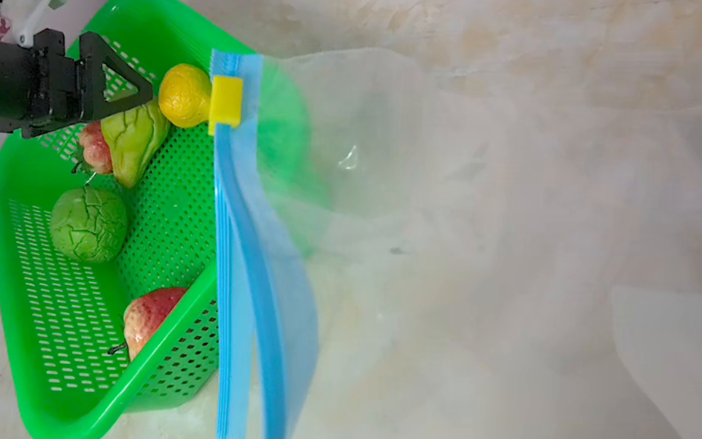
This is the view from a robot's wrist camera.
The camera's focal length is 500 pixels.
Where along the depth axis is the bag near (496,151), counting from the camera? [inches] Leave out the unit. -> 12.7
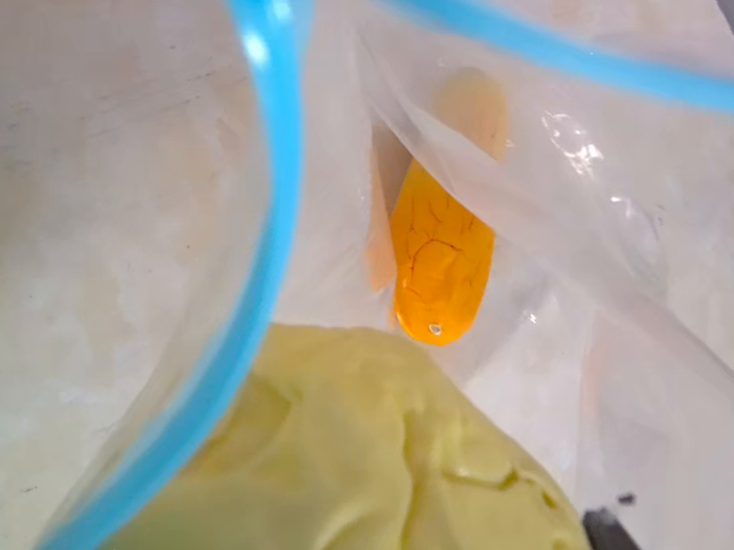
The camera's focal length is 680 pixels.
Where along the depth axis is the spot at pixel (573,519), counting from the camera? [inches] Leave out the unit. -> 3.4
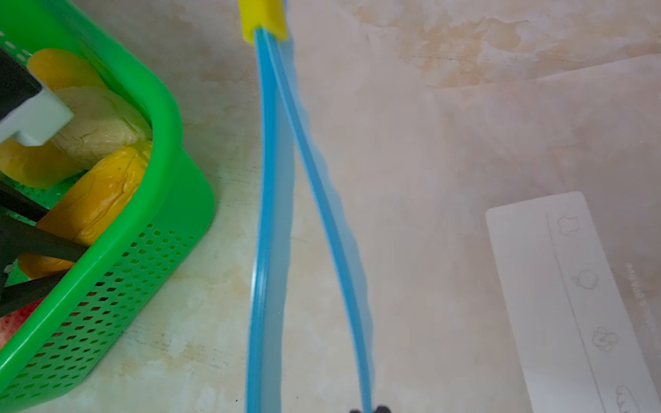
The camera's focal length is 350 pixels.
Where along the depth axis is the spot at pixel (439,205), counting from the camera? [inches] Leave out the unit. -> 9.8
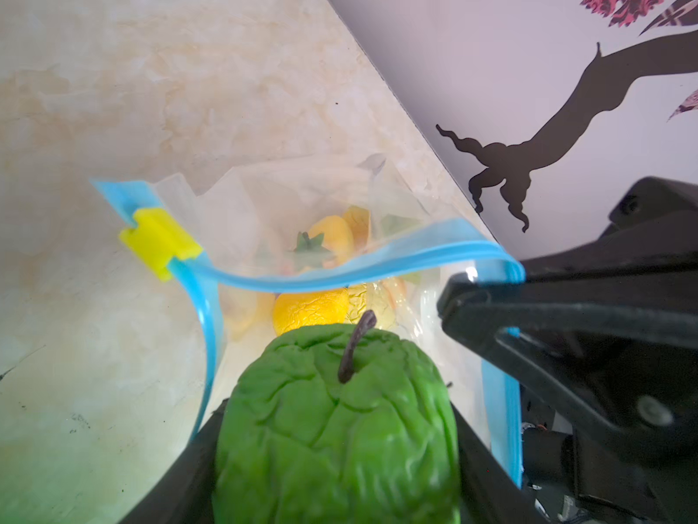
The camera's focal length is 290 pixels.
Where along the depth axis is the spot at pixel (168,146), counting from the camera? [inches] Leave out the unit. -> 11.1
